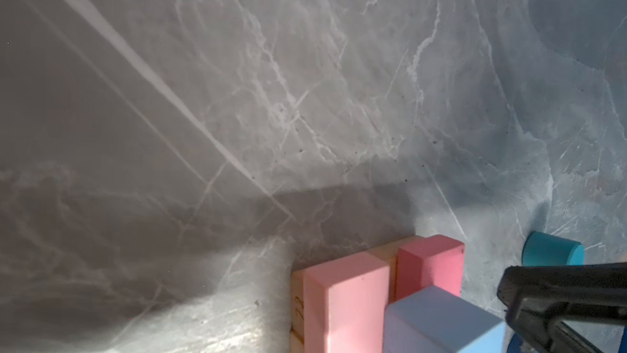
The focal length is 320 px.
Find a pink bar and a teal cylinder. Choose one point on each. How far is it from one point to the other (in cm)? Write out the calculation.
Pink bar: at (345, 285), depth ≈ 10.9 cm
Teal cylinder: at (546, 251), depth ≈ 23.7 cm
Offset across the image ≈ 15.6 cm
Depth offset = 23.7 - 10.9 = 12.8 cm
Distance = sqrt(offset across the image^2 + depth offset^2) = sqrt(15.6^2 + 12.8^2) = 20.2 cm
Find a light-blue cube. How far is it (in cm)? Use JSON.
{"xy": [444, 338], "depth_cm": 10.4}
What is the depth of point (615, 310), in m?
0.11
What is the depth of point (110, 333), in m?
0.10
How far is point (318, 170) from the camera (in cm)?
12.8
